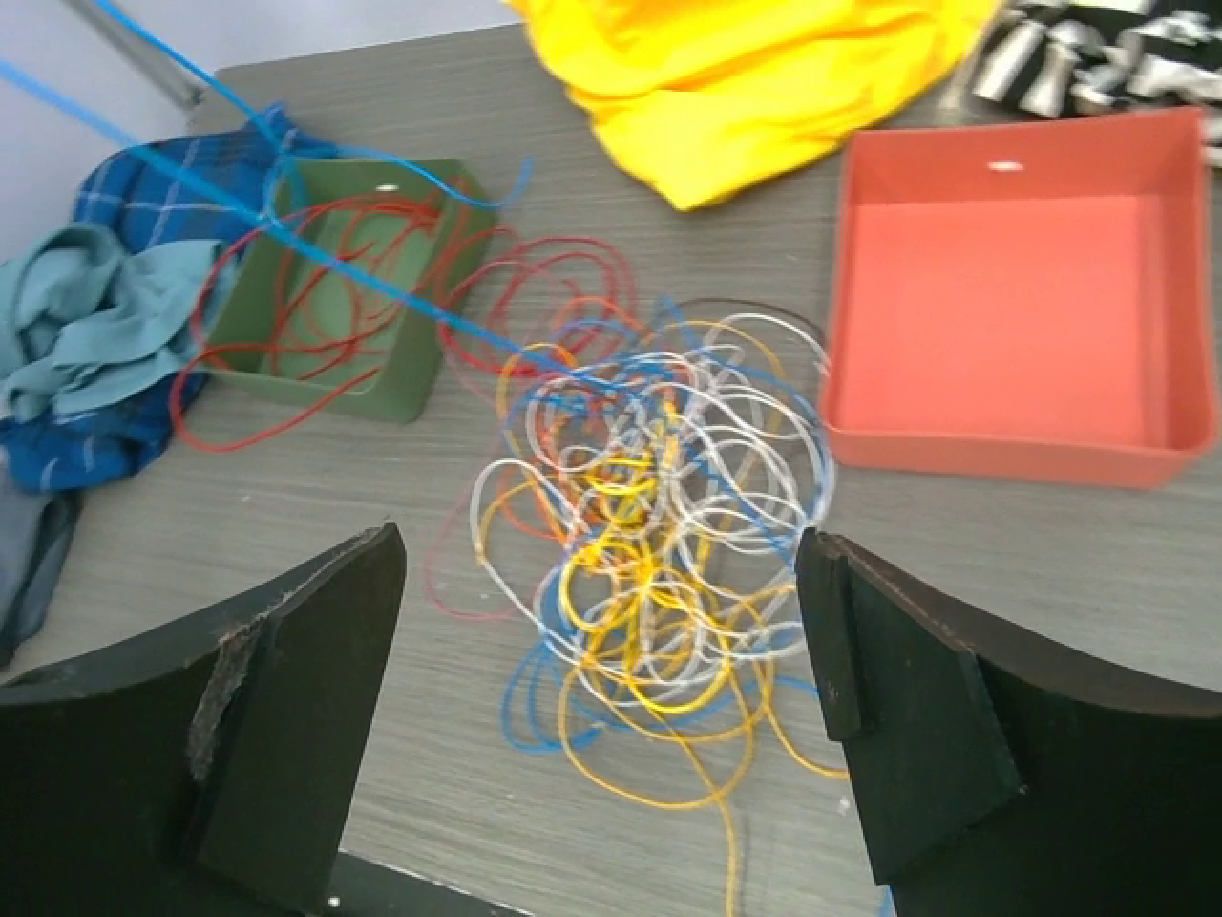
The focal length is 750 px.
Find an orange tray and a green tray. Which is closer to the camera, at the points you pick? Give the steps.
Orange tray: at (1024, 329), depth ≈ 44.8 cm
Green tray: at (405, 358), depth ≈ 53.7 cm
Compare the depths: 44.8 < 53.7
Closer: orange tray
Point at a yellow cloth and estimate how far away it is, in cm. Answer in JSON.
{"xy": [711, 96], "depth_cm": 52.4}
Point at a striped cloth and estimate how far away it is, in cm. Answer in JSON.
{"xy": [1058, 58], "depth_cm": 45.3}
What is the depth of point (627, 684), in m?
0.437
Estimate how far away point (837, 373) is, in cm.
46.4
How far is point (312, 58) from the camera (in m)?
0.778
